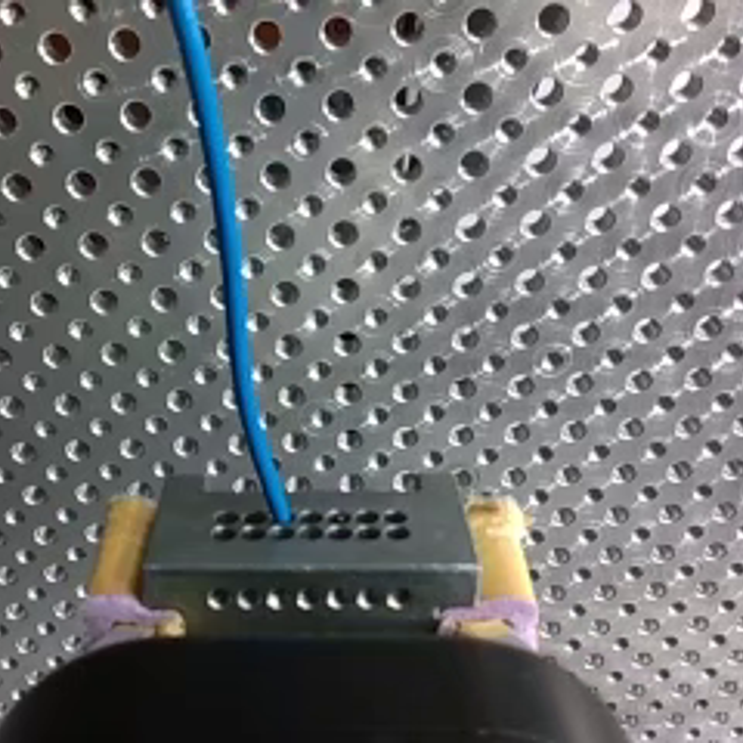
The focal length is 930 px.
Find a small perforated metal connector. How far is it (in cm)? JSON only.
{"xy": [304, 555], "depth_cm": 11.5}
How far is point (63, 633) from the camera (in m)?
0.39
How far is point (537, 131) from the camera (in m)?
0.28
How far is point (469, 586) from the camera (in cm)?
11.3
